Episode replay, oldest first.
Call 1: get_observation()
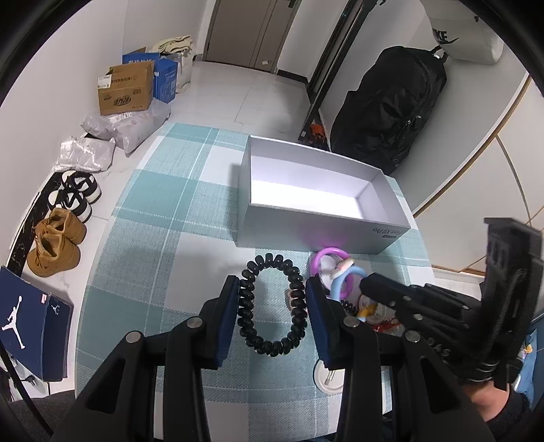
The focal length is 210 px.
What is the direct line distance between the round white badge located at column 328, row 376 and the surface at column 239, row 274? approx. 125 millimetres
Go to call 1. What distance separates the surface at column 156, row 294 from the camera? approx. 150 millimetres
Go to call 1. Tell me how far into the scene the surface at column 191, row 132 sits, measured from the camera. approx. 272 millimetres
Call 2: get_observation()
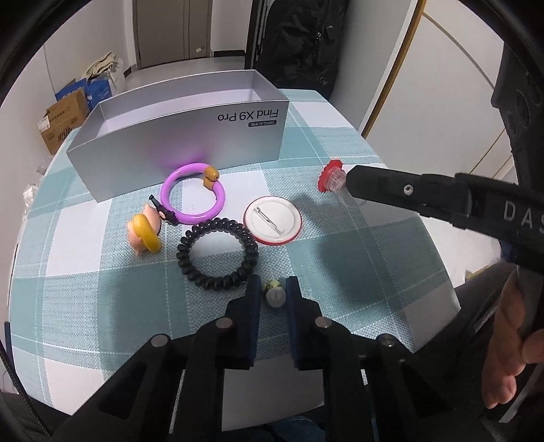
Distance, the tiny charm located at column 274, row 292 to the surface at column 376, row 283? approx. 77 millimetres
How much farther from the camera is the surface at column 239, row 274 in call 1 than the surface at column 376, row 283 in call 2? 47 millimetres
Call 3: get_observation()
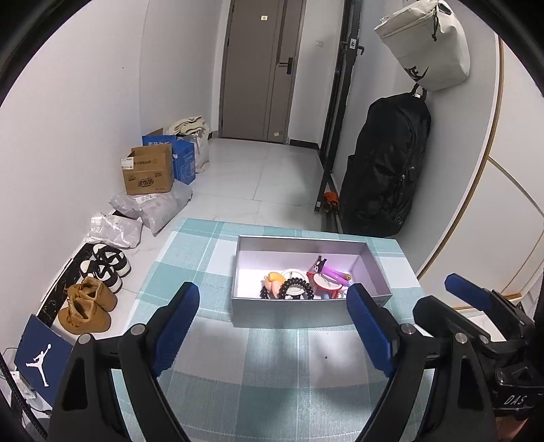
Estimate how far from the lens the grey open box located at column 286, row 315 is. approx. 209 millimetres
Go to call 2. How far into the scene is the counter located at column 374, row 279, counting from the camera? approx. 138 millimetres
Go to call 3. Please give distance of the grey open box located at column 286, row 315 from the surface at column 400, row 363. approx. 166 millimetres
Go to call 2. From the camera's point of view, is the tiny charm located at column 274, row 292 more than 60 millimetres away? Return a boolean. true
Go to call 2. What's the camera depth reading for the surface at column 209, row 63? approx. 1480 millimetres
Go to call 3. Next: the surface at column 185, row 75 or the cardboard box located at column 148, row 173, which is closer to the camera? the cardboard box located at column 148, row 173
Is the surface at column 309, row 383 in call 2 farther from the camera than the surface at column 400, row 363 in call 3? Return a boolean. true
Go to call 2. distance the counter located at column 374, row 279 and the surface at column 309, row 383 approx. 86 millimetres
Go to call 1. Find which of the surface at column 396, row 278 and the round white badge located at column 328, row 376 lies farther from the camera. the surface at column 396, row 278
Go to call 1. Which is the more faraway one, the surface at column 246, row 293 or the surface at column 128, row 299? the surface at column 128, row 299
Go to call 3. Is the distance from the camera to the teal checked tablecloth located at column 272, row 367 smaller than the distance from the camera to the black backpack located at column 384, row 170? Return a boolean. true
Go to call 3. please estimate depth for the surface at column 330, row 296 approx. 263 millimetres
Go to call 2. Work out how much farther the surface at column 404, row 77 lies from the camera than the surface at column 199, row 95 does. approx. 87 millimetres
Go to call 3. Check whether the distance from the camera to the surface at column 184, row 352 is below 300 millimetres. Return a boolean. true
